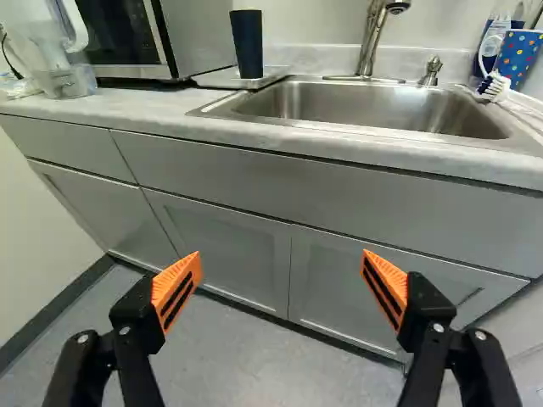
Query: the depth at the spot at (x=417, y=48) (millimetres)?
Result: About 631 millimetres.
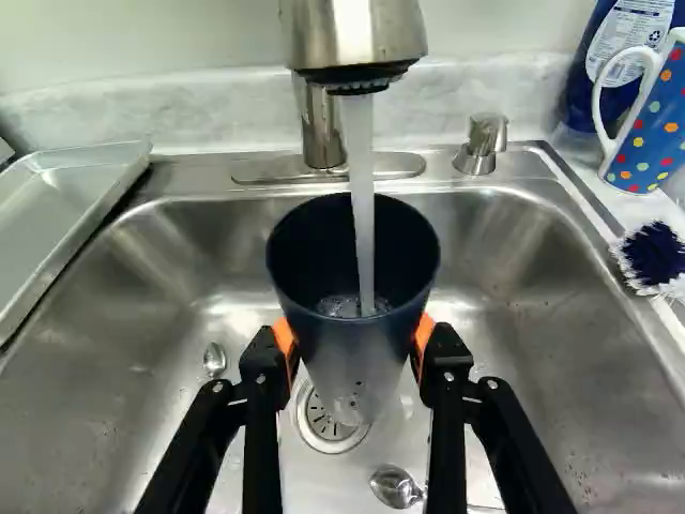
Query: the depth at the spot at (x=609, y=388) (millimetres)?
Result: About 219 millimetres.
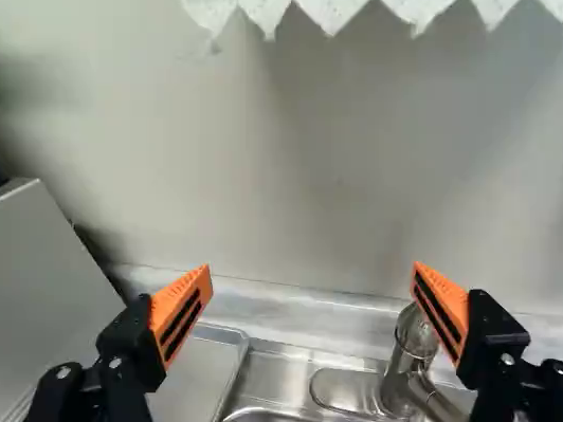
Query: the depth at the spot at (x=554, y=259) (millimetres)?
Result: About 286 millimetres.
